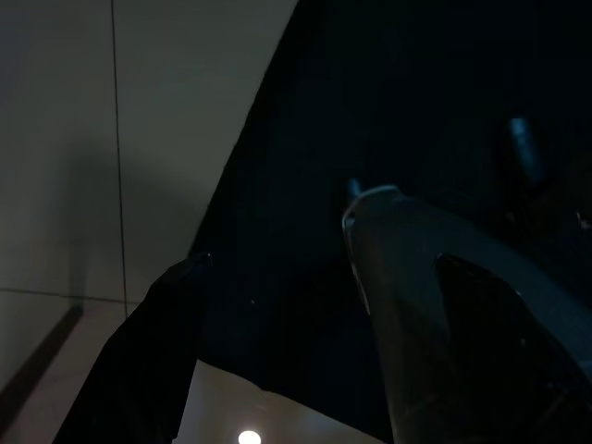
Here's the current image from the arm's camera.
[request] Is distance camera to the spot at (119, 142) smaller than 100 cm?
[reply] yes
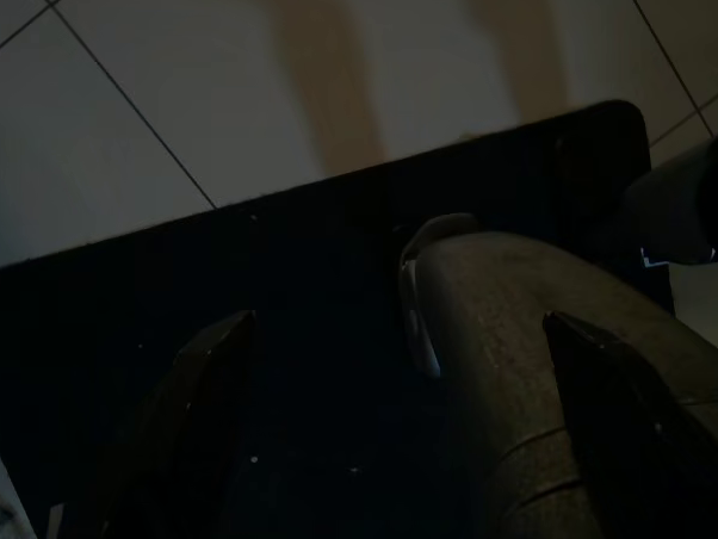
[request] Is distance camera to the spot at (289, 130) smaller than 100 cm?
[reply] yes
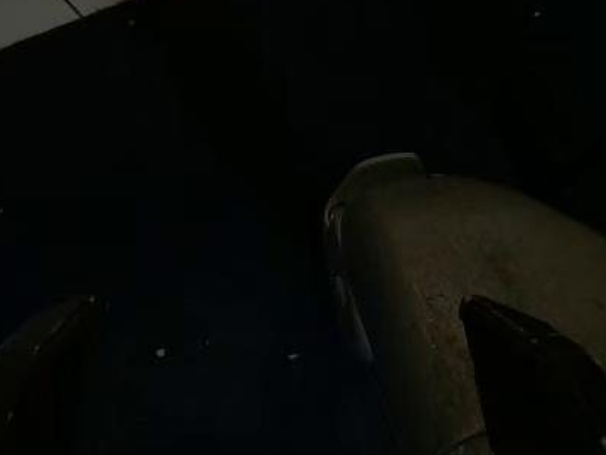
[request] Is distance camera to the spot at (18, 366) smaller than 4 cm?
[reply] no
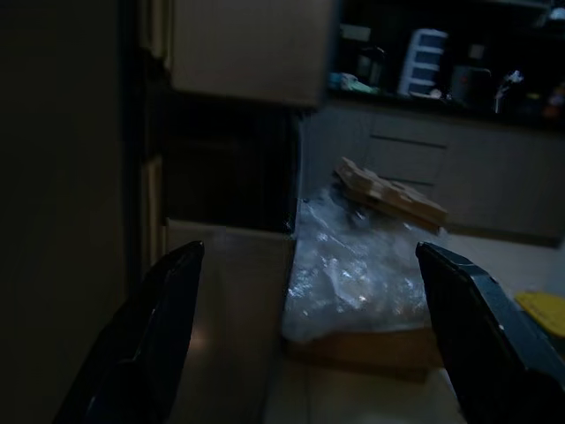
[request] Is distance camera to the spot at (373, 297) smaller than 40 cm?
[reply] no
